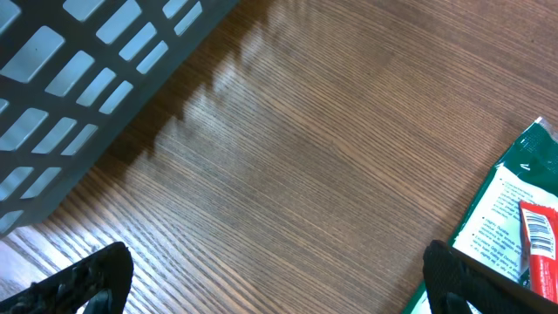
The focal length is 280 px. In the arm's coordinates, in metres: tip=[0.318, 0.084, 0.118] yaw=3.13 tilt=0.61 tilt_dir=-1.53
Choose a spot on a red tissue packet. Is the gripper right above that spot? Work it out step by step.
Red tissue packet: pixel (539, 219)
Where the gripper would land: (284, 226)
Gap right in the image ≈ 0.180 m
Gap up in the image ≈ 0.007 m
Image right, in the arm's axes = (cos(yaw), sin(yaw)) = (cos(3.13), sin(3.13)) = (-1.000, 0.012)
Image up, in the arm's axes = (-sin(yaw), cos(yaw)) = (-0.012, -1.000)
Move = gap right · image right + gap up · image up = 0.180 · (-1.000, 0.012) + 0.007 · (-0.012, -1.000) = (-0.180, -0.005) m
Goal = tip + move = (0.318, 0.084) + (-0.180, -0.005) = (0.138, 0.079) m
Distance to move = √((-0.180)² + (-0.005)²) = 0.180 m
Lined up (within 0.02 m)? 0.180 ≥ 0.02, so no
